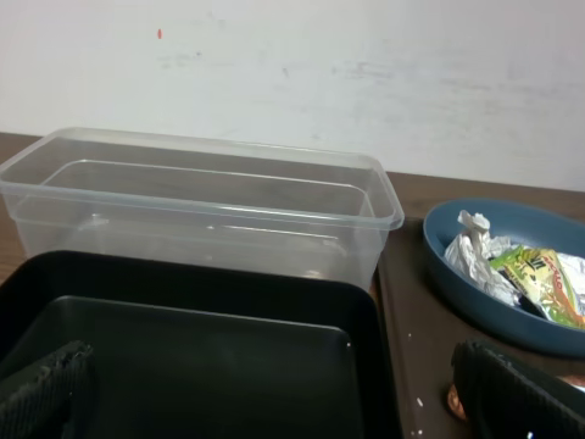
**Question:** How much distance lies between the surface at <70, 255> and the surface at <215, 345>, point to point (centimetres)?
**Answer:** About 13.6 centimetres, straight-line.

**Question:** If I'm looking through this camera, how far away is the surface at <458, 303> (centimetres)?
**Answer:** Maybe 34.4 centimetres.

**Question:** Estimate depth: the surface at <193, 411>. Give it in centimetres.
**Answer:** Its depth is about 25.1 centimetres.

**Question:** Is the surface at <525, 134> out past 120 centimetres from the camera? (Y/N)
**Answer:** N

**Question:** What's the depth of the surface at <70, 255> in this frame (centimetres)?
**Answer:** That's 30.5 centimetres.

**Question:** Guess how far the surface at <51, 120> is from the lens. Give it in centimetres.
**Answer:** Somewhere near 59.8 centimetres.

